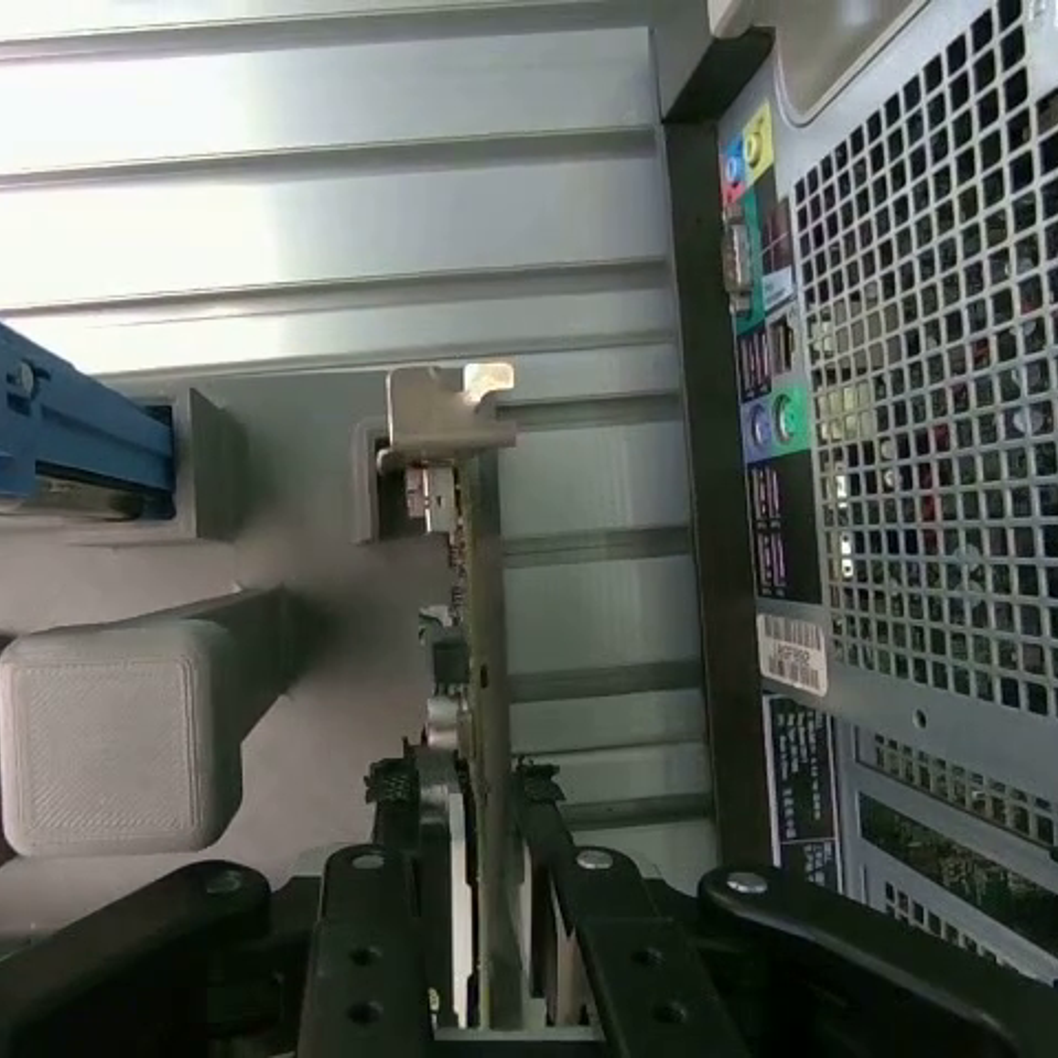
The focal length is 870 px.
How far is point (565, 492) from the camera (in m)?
0.257
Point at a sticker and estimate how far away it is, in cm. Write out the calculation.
Position in the image: (787, 644)
Edge pixels: (792, 618), (792, 686)
Span in pixels = 686 − 618 = 68 px
Real span ≈ 1.8 cm
Depth = focal length × real span ÷ span in pixels = 870 × 1.8 ÷ 68 = 23.0 cm
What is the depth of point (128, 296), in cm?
25.6
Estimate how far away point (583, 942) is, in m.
0.086
